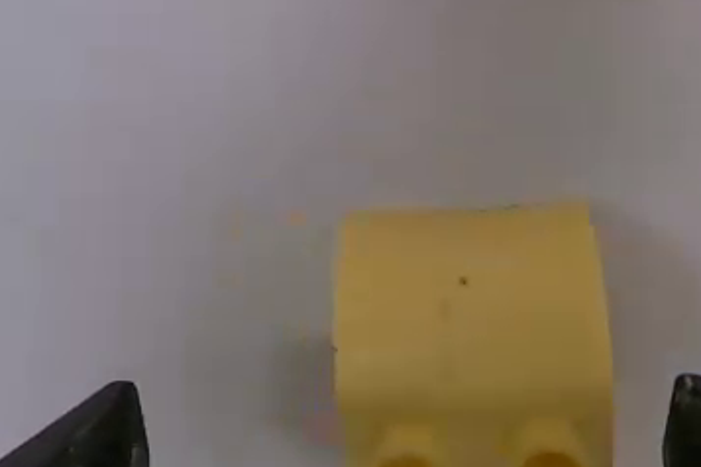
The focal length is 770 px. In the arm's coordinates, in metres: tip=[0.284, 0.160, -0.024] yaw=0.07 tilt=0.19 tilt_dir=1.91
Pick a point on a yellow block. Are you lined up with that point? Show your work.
Yellow block: pixel (472, 328)
Where the gripper would land: (408, 422)
Error right in the picture ≈ 0.008 m
Error up in the picture ≈ 0.017 m
Picture right, in the arm's axes = (cos(yaw), sin(yaw)) = (cos(0.07), sin(0.07)) = (0.998, 0.070)
Picture up, in the arm's axes = (-sin(yaw), cos(yaw)) = (-0.070, 0.998)
Move = error right · picture right + error up · picture up = 0.008 · (0.998, 0.070) + 0.017 · (-0.070, 0.998) = (0.007, 0.018) m
New position = tip + move = (0.284, 0.160) + (0.007, 0.018) = (0.291, 0.178) m
Length of the move = √(0.007² + 0.018²) = 0.019 m
Lined up (within 0.02 m)? 0.019 < 0.02, so yes
